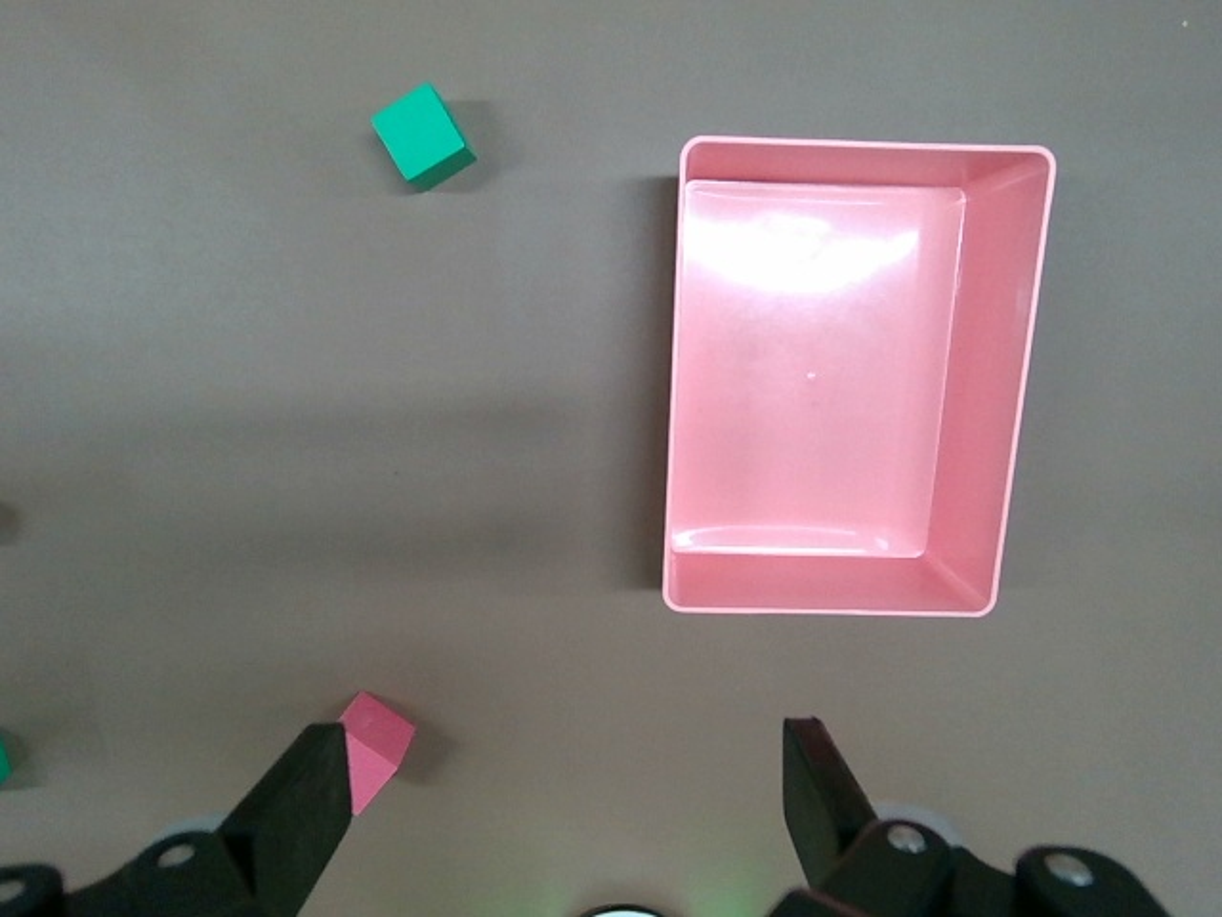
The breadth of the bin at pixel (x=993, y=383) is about 0.25 m.
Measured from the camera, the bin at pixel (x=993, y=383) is 0.53 m away.
